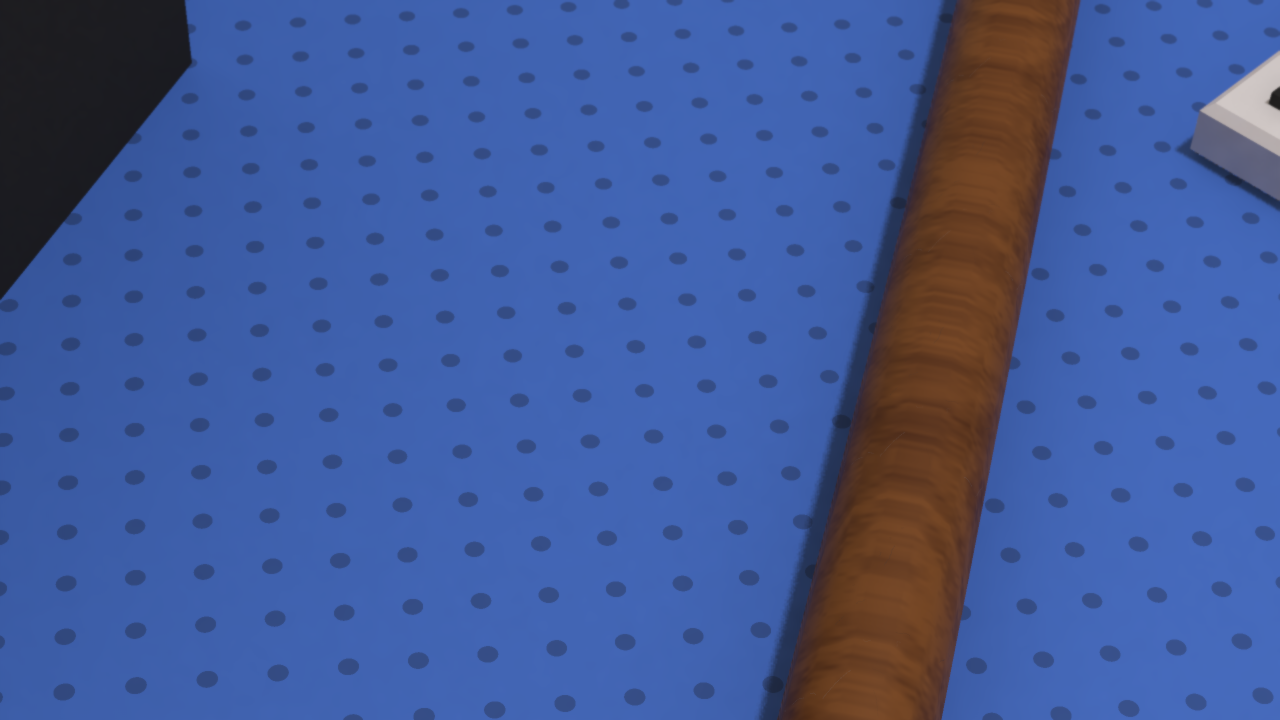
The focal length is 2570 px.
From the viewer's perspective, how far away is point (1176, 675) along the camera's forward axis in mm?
429

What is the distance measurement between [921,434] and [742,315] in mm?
65

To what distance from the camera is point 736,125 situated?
52.5cm

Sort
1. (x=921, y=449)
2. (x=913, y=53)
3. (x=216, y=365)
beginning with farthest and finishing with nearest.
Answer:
1. (x=913, y=53)
2. (x=216, y=365)
3. (x=921, y=449)

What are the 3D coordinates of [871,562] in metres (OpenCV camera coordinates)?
(0.037, 0.032, 0.410)

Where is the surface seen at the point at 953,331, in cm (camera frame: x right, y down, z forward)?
(5.5, -0.5, 44.8)

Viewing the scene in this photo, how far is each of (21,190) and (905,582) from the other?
0.184m

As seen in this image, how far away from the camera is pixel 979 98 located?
0.494 meters

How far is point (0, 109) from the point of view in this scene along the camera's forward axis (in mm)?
461

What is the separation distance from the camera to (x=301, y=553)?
0.440 m

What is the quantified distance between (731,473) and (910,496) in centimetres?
4.6

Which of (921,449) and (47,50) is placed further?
(47,50)

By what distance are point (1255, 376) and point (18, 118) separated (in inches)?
9.16

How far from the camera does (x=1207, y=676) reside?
429 millimetres

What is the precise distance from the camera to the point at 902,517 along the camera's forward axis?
1.368 feet

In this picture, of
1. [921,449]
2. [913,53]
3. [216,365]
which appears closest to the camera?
[921,449]

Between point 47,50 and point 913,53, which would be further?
point 913,53

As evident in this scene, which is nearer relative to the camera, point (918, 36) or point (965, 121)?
point (965, 121)

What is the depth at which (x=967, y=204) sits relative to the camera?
1.548ft

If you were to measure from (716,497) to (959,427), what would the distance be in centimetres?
4.6

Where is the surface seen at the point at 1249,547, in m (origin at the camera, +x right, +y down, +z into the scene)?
(0.106, 0.033, 0.449)

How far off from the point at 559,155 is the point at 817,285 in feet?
0.202

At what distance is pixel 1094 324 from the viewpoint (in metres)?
0.487
